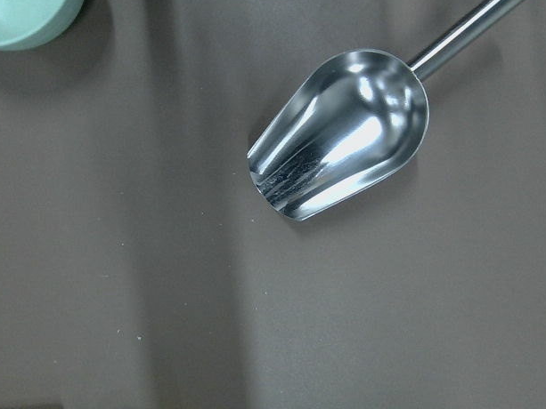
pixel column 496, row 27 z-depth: 33.3 centimetres
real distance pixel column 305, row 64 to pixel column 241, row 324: 22.6 centimetres
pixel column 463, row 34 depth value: 28.8 centimetres
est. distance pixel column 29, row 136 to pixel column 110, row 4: 13.3 centimetres
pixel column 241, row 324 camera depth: 35.3 centimetres
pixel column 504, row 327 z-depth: 34.3 centimetres
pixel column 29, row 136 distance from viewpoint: 35.4 centimetres
